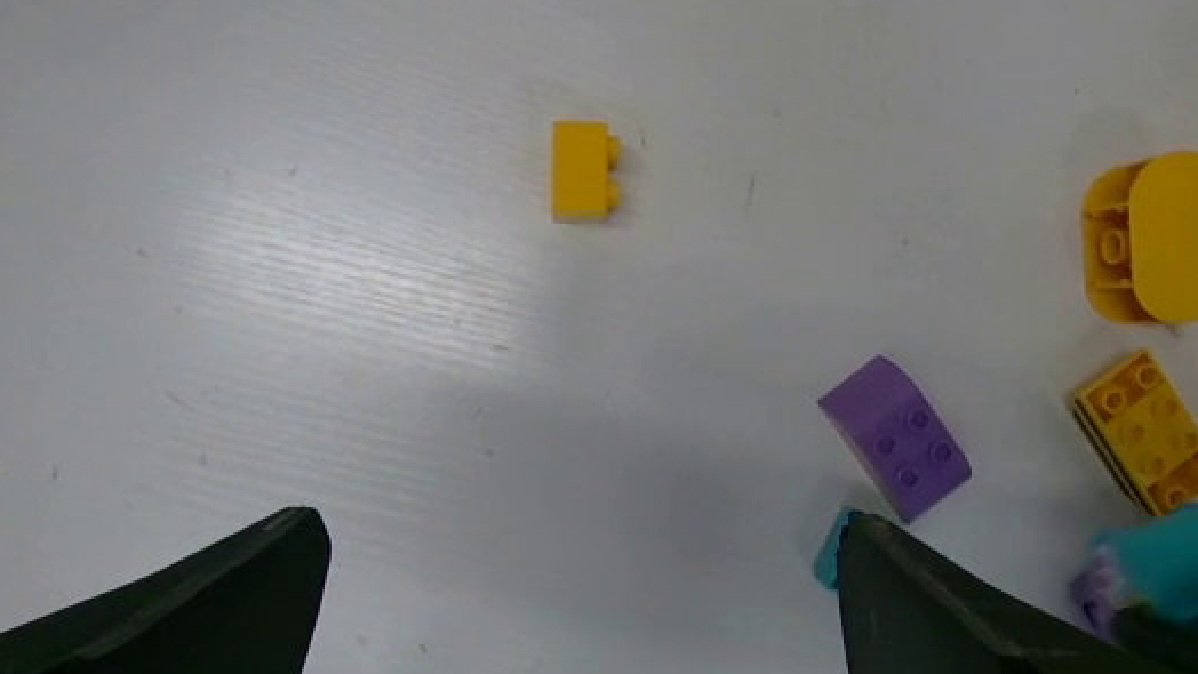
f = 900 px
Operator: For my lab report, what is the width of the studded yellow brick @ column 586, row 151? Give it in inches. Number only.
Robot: 0.8
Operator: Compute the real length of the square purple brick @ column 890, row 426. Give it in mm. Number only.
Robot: 57
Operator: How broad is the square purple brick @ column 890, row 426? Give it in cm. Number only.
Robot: 3.2
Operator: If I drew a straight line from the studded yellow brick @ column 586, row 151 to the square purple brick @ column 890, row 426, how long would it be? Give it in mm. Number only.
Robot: 152
